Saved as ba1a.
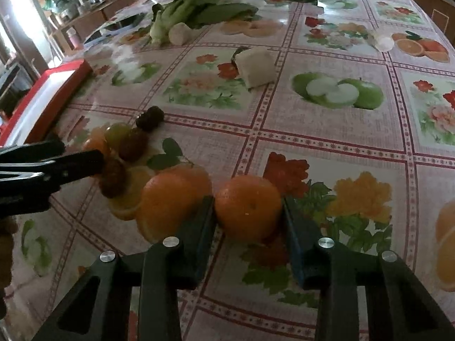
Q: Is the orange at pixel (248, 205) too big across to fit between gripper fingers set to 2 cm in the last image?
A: yes
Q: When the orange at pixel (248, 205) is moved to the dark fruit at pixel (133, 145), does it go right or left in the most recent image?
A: left
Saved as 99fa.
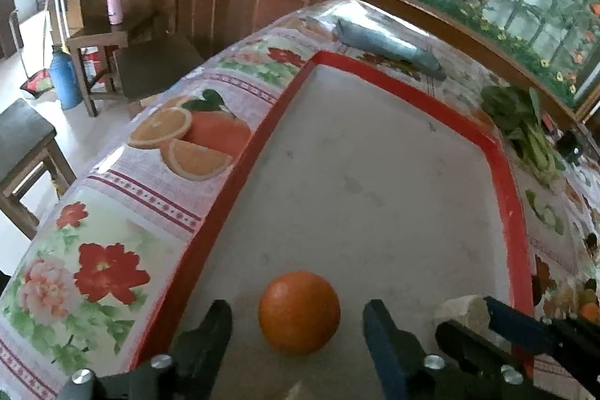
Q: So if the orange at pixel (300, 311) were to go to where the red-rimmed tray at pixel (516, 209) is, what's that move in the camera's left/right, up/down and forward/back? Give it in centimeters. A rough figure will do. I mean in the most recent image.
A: right 18; up 5; forward 8
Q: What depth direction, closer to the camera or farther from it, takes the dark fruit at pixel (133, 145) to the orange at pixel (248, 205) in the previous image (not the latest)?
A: closer
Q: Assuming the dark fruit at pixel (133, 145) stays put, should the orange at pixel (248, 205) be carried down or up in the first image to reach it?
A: up
